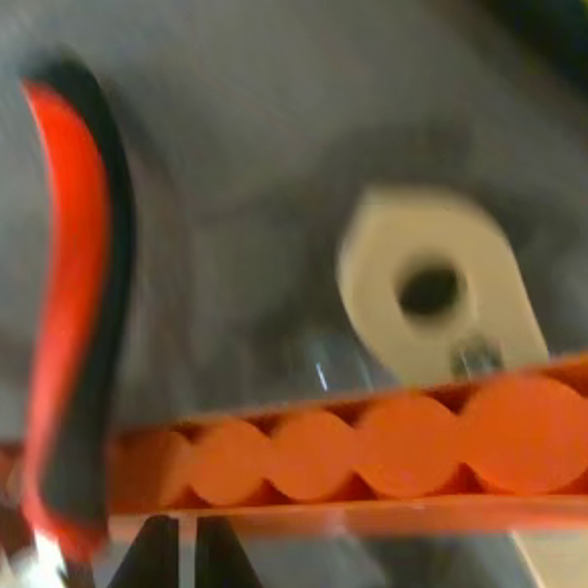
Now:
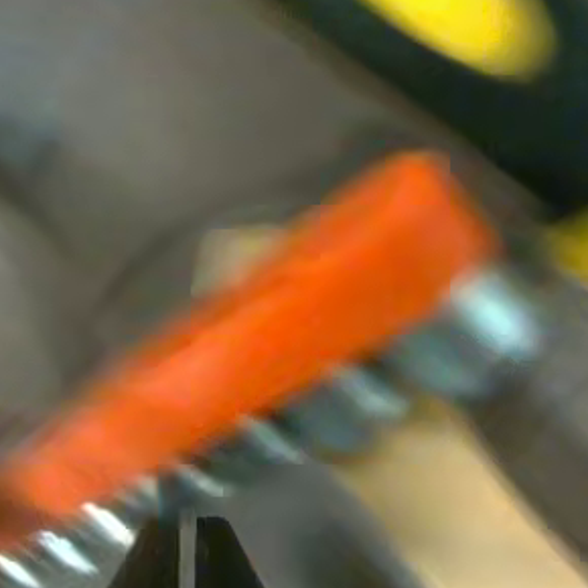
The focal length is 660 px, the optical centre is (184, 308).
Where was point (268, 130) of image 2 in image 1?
[408, 109]
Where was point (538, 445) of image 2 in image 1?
out of view
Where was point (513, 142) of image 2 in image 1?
out of view
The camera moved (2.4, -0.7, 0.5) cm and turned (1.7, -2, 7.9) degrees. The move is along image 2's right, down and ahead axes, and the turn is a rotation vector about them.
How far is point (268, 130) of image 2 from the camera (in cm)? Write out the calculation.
In image 1: (408, 109)
Lens distortion: small
Corrected for the turn = (408, 109) rotated by (-1.7, 2, -7.9) degrees = (403, 97)
Shift in x = 403 - 268 = 135 px
Pixels from centre = 403 - 184 = 219 px
Depth = (focal length * move right - pixels from centre * move ahead) / shift = (660 * 2.4 - 219 * 0.5) / 135 = (1584 - 109.5) / 135 = 1474.5 / 135 = 10.9 cm
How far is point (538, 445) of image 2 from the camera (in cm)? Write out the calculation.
In image 1: out of view, so can't triangulate
Estimated depth: about 10.3 cm
